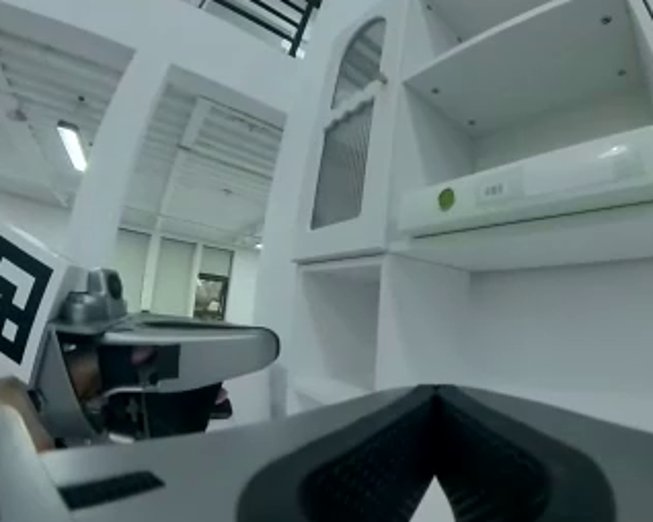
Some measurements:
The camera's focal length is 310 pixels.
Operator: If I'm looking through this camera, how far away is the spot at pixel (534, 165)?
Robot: 24.5 cm
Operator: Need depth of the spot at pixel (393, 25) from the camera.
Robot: 53.8 cm
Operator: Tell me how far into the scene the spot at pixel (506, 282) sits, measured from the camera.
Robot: 50.5 cm
